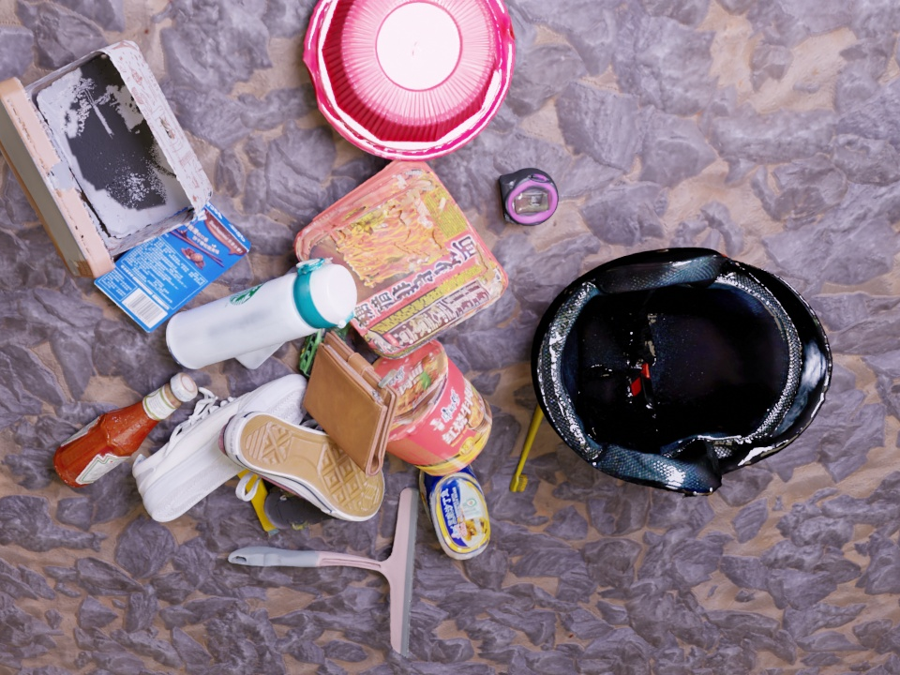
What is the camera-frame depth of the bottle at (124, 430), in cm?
102.8
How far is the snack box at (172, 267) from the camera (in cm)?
92.9
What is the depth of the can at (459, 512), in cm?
108.3
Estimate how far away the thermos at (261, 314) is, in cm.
89.2
